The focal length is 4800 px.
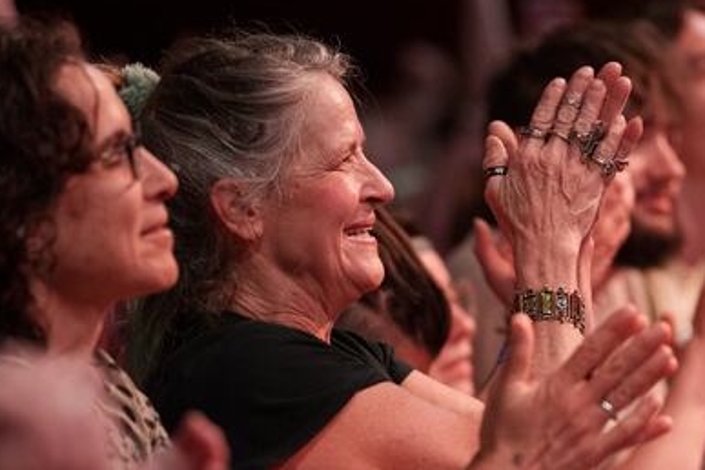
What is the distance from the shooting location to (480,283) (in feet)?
22.9

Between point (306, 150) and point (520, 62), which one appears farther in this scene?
point (520, 62)

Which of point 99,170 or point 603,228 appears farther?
point 603,228

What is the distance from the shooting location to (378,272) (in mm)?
5448

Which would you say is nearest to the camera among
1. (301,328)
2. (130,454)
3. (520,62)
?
(130,454)

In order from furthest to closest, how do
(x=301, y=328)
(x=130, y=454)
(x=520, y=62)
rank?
(x=520, y=62) → (x=301, y=328) → (x=130, y=454)

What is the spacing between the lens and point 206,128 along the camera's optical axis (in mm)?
5467

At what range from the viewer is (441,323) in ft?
20.0

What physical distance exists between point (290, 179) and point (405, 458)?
47cm

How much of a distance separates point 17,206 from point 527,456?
55 cm

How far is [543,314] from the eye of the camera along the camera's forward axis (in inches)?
208

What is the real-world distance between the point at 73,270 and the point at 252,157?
0.85 meters

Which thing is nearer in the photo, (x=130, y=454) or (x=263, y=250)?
(x=130, y=454)

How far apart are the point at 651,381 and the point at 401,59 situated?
966 cm

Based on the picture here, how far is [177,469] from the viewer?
3.58 metres

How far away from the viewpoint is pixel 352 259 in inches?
213

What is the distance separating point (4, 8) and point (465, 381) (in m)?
1.72

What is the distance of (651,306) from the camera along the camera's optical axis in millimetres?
6985

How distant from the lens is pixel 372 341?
562 cm

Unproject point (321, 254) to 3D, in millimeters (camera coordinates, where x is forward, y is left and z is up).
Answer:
(5384, 35, -21)

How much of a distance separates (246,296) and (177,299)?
3.7 inches

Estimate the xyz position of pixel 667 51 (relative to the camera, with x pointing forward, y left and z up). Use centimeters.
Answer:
(728, -48, 28)

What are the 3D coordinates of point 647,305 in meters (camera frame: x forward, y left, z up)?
(6.98, -0.43, -0.10)
